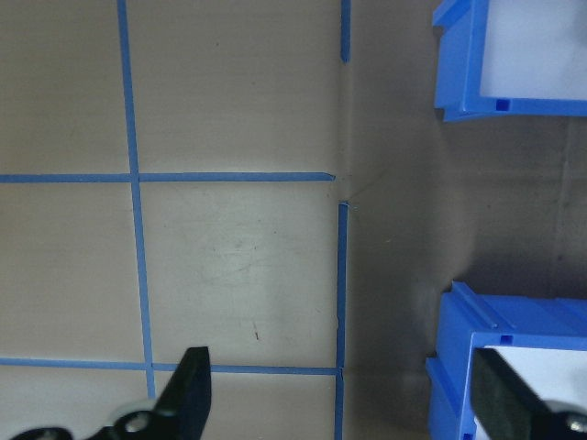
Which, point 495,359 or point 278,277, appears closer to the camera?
point 495,359

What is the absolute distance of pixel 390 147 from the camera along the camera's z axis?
18.47 inches

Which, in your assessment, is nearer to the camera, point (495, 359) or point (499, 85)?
point (495, 359)

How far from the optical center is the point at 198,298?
51.5 centimetres

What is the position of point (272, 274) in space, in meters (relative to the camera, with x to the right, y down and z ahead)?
(-0.029, 0.064, 0.504)

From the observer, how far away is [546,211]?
18.49 inches

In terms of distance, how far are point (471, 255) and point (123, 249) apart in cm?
40.9

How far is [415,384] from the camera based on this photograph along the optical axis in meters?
0.516

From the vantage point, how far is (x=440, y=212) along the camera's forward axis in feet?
1.567

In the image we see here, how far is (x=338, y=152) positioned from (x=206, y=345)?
0.284 m

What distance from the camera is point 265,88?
0.467 m

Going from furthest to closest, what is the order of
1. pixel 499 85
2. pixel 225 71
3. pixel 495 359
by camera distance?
pixel 225 71, pixel 499 85, pixel 495 359

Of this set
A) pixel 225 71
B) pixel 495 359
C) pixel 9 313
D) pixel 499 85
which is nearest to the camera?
pixel 495 359

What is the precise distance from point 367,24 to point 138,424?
44.7 cm

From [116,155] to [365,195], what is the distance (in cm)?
29.0

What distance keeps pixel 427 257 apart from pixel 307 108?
0.217 metres

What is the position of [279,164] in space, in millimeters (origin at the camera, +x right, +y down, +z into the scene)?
(-20, -63, 481)

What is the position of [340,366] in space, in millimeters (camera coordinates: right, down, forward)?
(53, 178, 518)

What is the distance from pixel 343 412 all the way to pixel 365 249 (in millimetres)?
211

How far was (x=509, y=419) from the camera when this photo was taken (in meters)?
0.112

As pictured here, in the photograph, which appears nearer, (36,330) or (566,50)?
(566,50)

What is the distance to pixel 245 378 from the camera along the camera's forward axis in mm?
530

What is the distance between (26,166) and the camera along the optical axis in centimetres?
50.1
